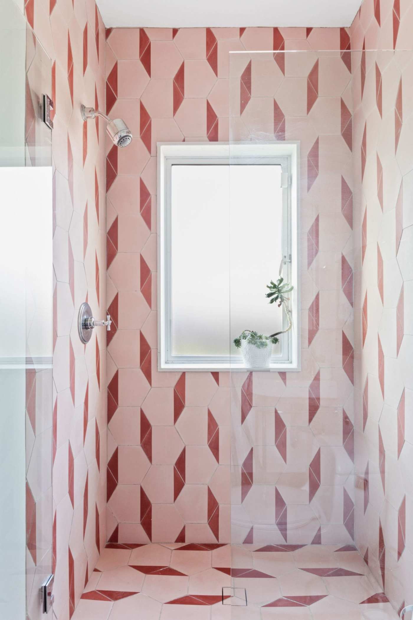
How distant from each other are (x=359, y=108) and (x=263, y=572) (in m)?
1.30

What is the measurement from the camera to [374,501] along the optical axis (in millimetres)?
1191

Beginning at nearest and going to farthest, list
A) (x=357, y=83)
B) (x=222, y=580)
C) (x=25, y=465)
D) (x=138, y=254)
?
(x=25, y=465)
(x=357, y=83)
(x=222, y=580)
(x=138, y=254)

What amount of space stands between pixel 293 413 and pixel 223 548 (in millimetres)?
1248

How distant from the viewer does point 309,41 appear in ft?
7.06

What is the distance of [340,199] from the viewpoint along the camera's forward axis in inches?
47.2

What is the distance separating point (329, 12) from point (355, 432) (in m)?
1.90

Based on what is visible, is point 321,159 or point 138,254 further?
point 138,254

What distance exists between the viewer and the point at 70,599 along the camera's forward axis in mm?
1594

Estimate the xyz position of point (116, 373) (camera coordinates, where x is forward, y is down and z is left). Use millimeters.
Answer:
(2168, 317, 449)

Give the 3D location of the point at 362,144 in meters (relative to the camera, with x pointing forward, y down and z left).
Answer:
(1.18, -0.45, -0.42)

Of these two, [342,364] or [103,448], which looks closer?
[342,364]

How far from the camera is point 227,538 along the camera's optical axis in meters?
2.15

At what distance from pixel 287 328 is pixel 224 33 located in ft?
5.54

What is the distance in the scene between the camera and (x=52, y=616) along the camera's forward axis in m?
0.80

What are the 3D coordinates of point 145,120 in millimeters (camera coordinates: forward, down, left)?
(2162, -938, 301)

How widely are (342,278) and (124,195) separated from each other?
134 centimetres

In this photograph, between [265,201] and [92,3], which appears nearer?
[265,201]

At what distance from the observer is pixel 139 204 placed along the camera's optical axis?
2.18m

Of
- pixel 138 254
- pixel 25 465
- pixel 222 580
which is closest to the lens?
pixel 25 465

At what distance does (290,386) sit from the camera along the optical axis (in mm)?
1216

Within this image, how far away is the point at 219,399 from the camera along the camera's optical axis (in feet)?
7.07

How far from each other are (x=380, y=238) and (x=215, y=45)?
152cm
